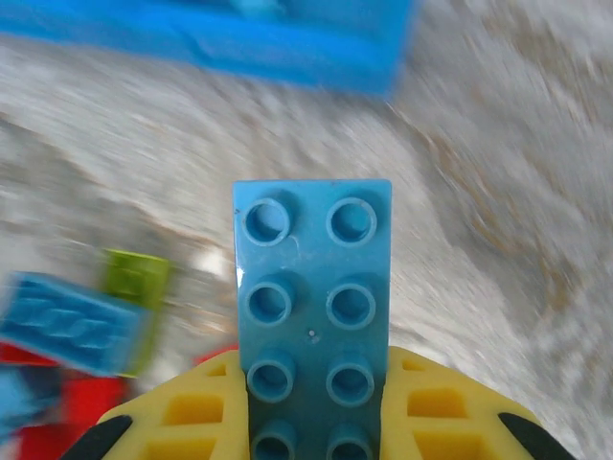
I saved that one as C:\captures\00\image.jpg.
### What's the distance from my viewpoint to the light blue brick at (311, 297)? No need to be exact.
About 3 inches.

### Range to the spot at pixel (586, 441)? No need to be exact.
It's 8 inches away.

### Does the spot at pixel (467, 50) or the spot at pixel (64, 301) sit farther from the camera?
The spot at pixel (467, 50) is the farther one.

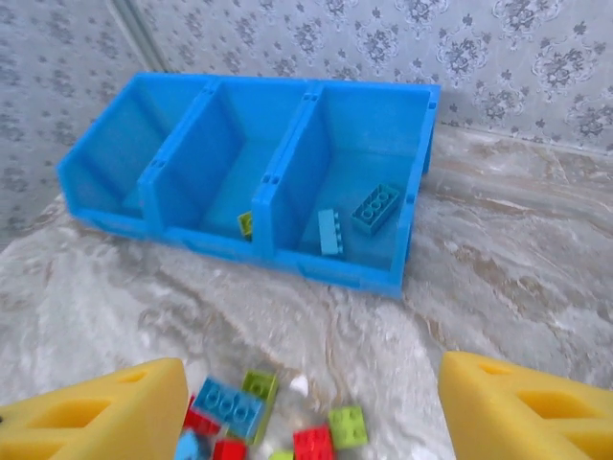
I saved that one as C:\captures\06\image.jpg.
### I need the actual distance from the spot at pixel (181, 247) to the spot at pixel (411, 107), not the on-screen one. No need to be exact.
13 inches

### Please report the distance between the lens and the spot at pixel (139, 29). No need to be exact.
28 inches or so.

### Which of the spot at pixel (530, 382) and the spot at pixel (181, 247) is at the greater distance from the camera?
Probably the spot at pixel (181, 247).

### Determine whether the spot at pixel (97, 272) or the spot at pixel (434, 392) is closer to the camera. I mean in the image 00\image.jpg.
the spot at pixel (434, 392)

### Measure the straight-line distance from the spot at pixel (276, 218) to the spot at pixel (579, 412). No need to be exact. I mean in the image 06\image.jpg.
Just about 14 inches.

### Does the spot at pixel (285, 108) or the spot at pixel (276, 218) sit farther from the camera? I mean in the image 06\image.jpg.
The spot at pixel (285, 108) is the more distant one.

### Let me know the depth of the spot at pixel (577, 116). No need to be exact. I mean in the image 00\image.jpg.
That's 9 inches.

